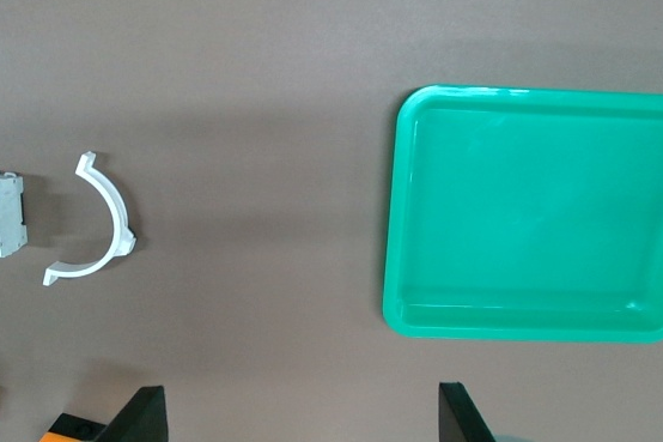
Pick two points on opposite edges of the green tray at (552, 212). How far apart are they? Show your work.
Real size ≈ 26.3 cm
Edges: (545, 339), (553, 90)
Apparent size = √((553 - 545)² + (339 - 90)²) = 249 px
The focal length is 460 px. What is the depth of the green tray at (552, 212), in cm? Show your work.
Depth = focal length × real size / apparent size = 460 × 26.3 / 249 = 48.6 cm
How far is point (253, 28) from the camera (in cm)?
43.0
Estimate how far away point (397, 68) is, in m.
0.44
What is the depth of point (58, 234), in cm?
48.9
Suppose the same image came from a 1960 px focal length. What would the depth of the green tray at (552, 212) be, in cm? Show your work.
Depth = focal length × real size / apparent size = 1960 × 26.3 / 249 = 207.0 cm
